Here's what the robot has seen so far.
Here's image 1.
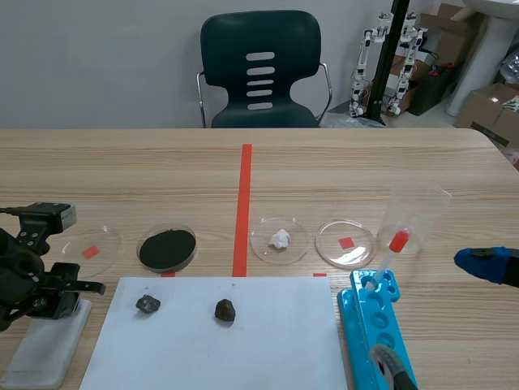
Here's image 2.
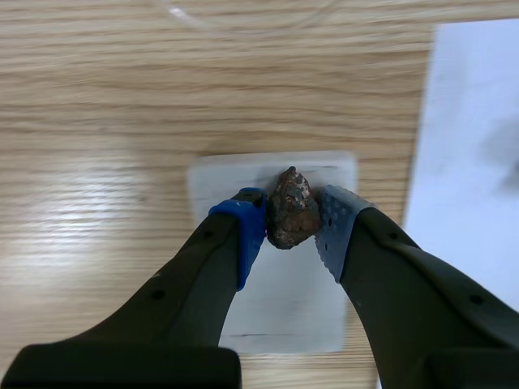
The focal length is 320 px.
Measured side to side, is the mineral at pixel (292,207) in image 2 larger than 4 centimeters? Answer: no
